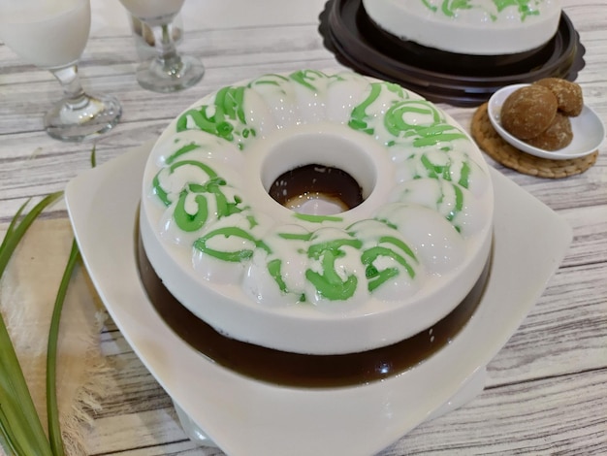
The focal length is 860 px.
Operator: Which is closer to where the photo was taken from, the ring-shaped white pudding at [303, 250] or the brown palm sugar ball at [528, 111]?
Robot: ring-shaped white pudding
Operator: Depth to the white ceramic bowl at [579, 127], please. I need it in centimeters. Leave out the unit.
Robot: 72.7
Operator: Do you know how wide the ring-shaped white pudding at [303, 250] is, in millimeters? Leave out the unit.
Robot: 210
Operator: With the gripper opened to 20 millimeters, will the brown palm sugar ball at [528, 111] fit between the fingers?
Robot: no
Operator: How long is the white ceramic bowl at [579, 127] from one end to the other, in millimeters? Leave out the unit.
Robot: 97
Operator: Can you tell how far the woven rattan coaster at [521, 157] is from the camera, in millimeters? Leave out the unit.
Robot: 702
